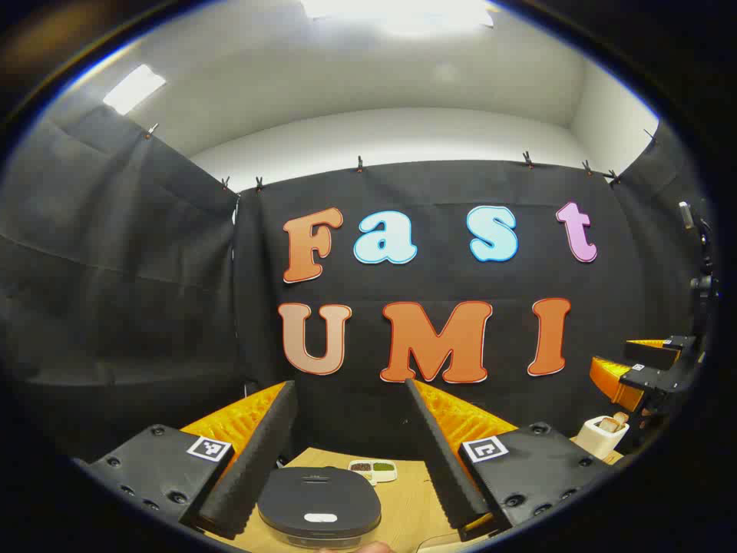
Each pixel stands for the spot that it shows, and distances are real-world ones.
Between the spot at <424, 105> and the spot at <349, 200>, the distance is 161.7 cm.
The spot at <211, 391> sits 74.5 cm from the camera.
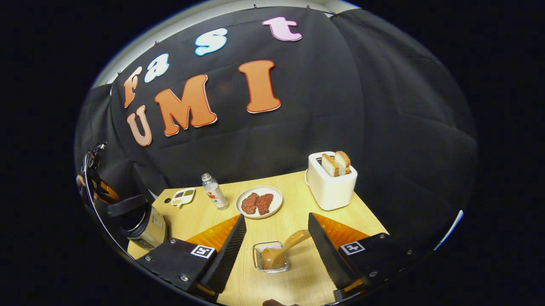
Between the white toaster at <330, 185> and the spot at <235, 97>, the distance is 57.7 cm.
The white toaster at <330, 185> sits 37.1 cm from the camera.
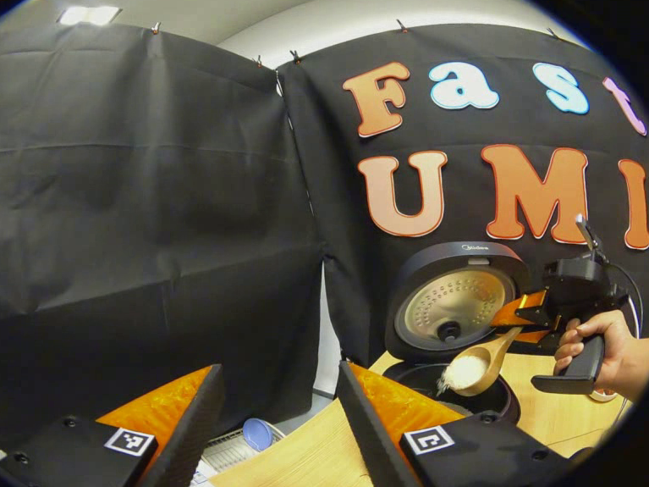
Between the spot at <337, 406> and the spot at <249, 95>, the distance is 124.4 cm.
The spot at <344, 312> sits 126.1 cm from the camera.
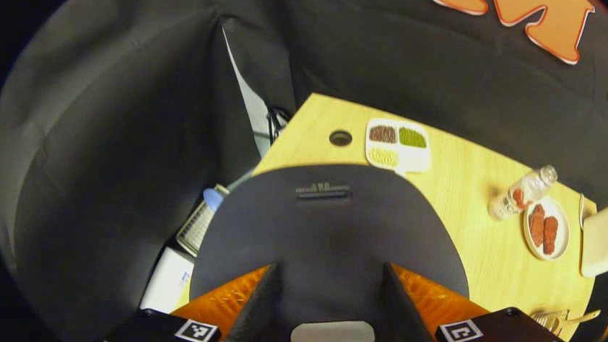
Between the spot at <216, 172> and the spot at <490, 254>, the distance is 118.6 cm.
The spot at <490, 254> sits 34.1 cm from the camera.
